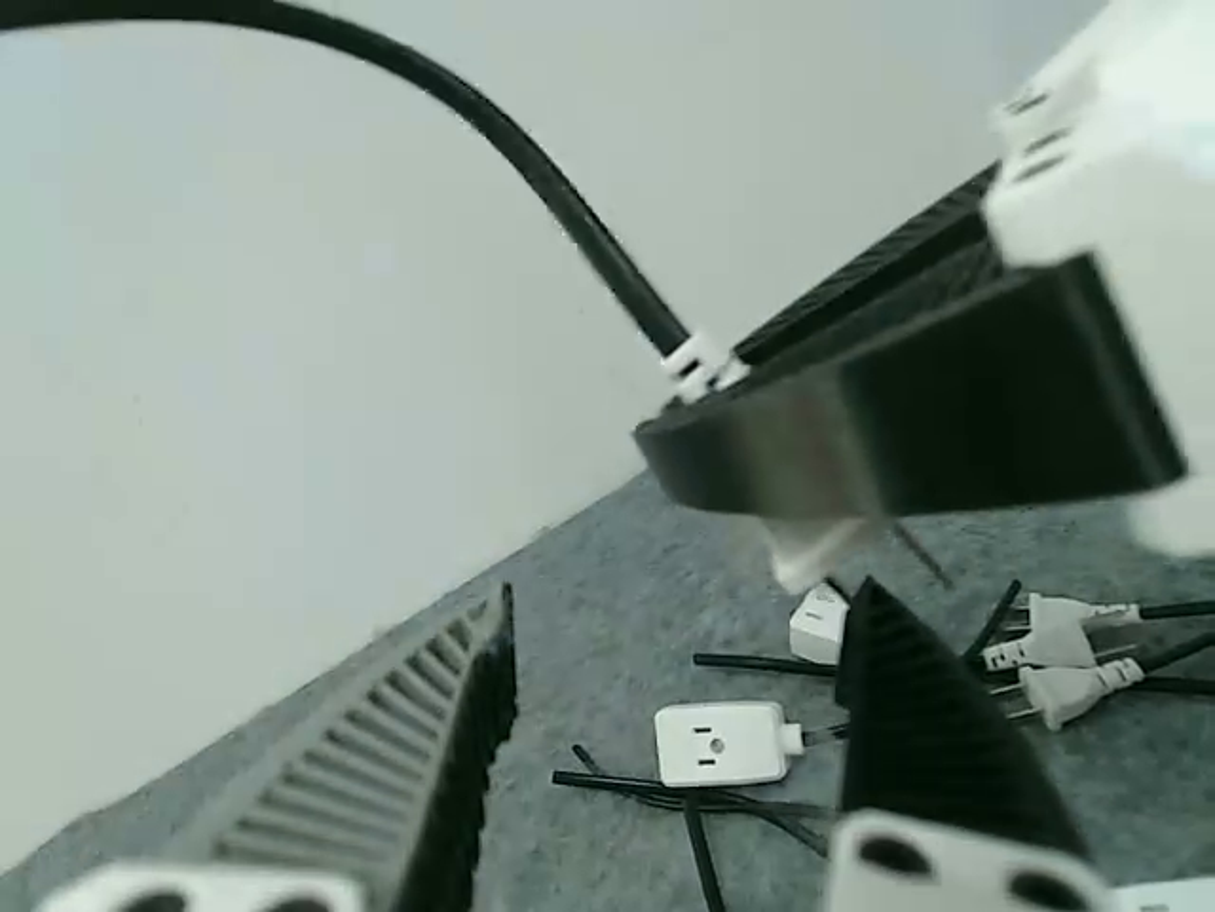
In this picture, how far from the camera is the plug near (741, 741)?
Somewhere near 330 mm.

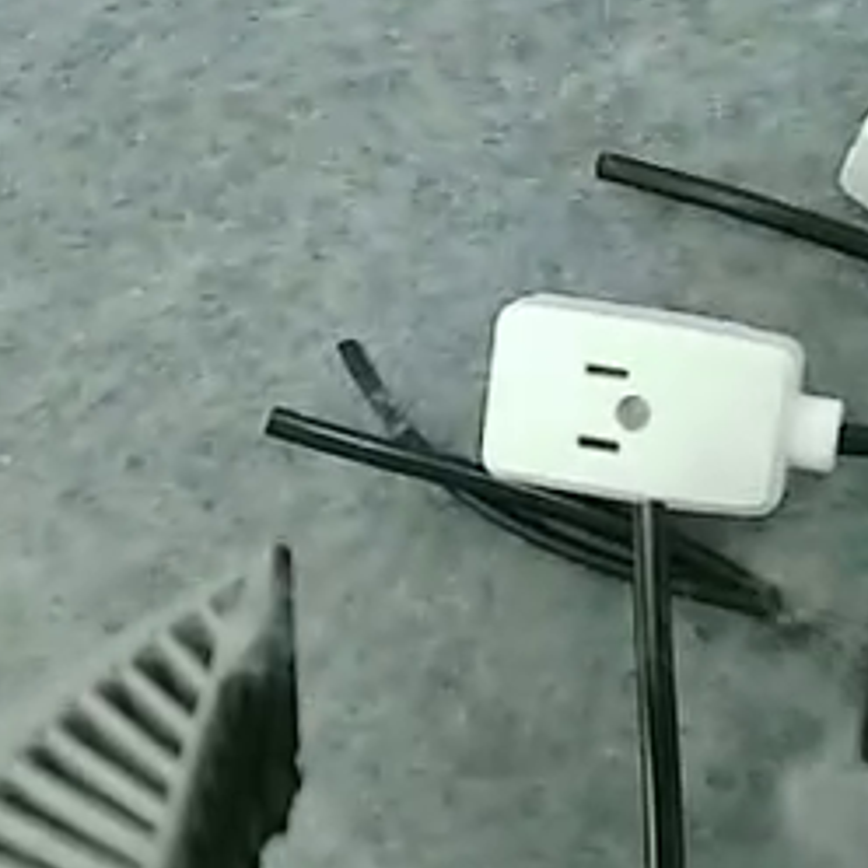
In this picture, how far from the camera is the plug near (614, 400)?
Somewhere near 254 mm.

